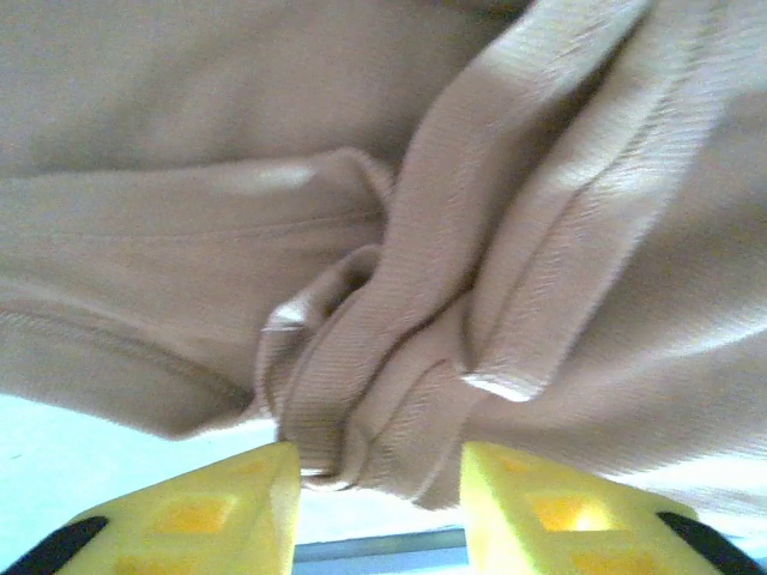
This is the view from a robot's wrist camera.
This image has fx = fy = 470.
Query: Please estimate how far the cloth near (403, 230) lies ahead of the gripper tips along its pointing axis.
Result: Around 3.2 centimetres forward.
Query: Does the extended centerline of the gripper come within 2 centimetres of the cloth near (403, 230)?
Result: No
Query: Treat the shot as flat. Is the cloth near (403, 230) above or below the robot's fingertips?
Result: The cloth near (403, 230) appears above the robot's fingertips in the shot.
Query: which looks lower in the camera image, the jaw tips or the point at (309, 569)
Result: The point at (309, 569) is lower in the camera image.
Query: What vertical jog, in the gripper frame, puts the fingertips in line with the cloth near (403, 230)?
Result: The gripper should go 3.8 centimetres up.
